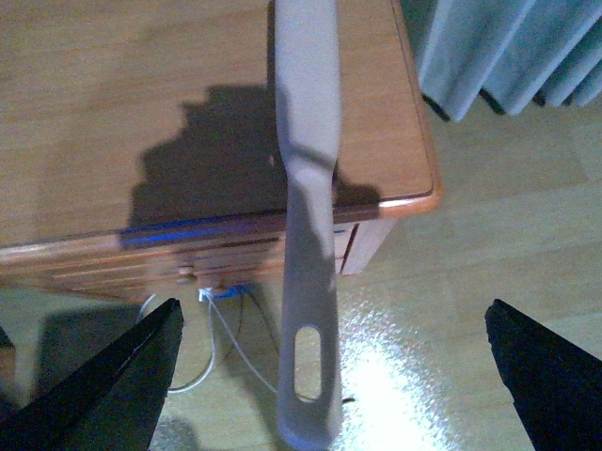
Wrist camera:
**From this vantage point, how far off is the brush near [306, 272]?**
17.1 centimeters

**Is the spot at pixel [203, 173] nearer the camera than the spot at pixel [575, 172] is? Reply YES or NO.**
YES

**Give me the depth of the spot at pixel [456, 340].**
69.4 centimeters

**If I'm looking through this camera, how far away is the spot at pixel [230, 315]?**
75.1 centimeters

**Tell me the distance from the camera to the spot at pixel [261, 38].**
28.5 centimeters

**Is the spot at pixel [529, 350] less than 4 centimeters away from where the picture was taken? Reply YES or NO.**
NO

